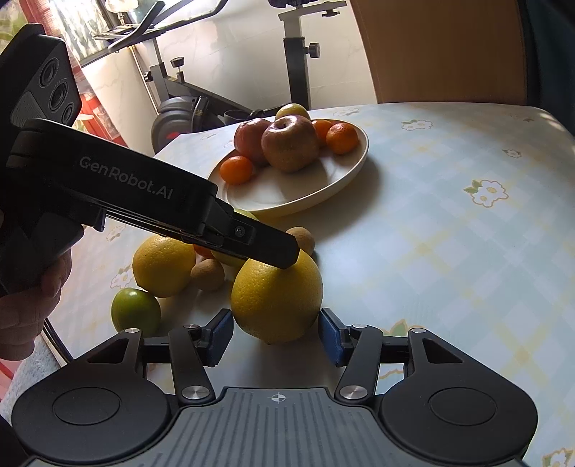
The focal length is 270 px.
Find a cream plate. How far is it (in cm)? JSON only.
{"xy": [276, 193], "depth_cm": 28.4}
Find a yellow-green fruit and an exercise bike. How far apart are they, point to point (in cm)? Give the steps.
Yellow-green fruit: pixel (276, 304), depth ≈ 12.2 cm
Exercise bike: pixel (188, 107), depth ≈ 91.6 cm
Difference in the image plane ≈ 68.6 cm
Depth difference = 91.6 - 12.2 = 79.4 cm
Straight-line distance = sqrt(difference in the image plane^2 + depth difference^2) = sqrt(68.6^2 + 79.4^2) = 104.9 cm
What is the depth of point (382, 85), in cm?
39.6
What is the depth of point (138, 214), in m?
0.078
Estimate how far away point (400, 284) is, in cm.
16.7
